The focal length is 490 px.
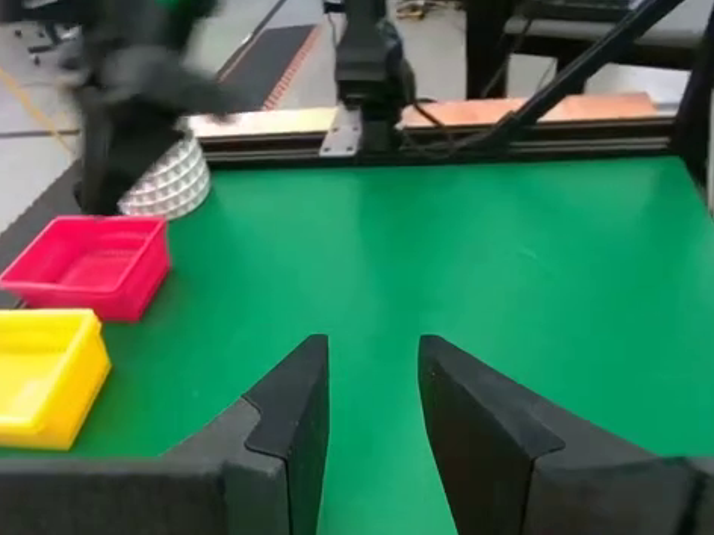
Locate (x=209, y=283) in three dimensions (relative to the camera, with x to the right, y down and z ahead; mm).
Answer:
(-165, 18, 538)

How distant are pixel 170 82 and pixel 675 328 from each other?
0.427 metres

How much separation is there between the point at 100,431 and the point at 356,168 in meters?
0.436

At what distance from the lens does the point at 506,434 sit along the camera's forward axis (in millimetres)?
65

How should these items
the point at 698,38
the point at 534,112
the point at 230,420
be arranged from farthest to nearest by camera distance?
the point at 698,38 → the point at 534,112 → the point at 230,420

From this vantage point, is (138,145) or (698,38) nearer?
(138,145)

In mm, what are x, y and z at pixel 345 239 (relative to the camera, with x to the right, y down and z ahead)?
(-14, -32, 562)

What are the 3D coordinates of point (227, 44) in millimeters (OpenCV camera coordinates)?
(-946, -1626, 3525)

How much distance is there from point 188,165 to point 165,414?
32.8 centimetres

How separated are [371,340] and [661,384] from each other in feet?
0.758

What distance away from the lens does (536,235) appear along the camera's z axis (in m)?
0.526

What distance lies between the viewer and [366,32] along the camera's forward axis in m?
0.558

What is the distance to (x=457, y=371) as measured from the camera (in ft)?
0.282

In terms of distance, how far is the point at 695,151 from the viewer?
0.567 metres

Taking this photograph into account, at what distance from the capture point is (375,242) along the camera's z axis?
0.551 meters

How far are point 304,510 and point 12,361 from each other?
20.37 inches

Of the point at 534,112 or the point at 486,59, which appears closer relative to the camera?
the point at 534,112

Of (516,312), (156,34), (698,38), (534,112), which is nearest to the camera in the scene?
(156,34)

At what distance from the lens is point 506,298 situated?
18.47 inches

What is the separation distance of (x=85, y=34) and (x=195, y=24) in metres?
0.062

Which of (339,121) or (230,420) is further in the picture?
(339,121)

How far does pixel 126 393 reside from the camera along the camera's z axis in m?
0.441

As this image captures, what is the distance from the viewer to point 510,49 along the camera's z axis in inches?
32.25
